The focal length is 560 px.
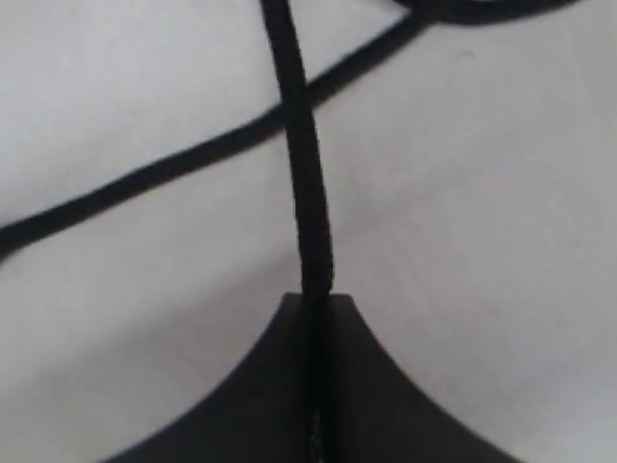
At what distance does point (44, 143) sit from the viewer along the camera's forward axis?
0.141 m

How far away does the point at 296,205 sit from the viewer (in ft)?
0.490

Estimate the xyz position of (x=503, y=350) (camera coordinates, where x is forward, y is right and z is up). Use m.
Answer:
(0.172, 0.059, -0.036)

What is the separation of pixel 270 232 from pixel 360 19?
62mm

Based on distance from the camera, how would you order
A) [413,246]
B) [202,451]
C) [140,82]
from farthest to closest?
[413,246] > [140,82] > [202,451]

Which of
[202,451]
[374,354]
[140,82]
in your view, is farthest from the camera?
[140,82]

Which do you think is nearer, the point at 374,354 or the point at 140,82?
the point at 374,354

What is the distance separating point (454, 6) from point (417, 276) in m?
0.075

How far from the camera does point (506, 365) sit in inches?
6.84

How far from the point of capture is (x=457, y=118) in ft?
0.505

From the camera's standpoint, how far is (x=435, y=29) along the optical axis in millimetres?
147

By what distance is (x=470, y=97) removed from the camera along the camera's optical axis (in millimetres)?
153

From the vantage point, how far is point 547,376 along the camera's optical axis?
0.177m

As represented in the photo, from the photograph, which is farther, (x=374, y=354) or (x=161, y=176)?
(x=161, y=176)

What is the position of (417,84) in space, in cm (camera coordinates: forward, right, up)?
(15.0, 3.0, 4.0)

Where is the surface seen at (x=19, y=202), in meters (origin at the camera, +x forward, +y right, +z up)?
(0.144, -0.074, 0.008)

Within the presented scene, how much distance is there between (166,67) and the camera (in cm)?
14.1

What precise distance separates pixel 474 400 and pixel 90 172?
0.130m

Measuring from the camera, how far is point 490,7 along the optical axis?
14.8cm

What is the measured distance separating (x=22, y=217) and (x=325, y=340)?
0.093m

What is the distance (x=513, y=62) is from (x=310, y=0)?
0.191 feet

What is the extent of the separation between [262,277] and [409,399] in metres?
0.084

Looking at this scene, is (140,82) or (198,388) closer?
(140,82)
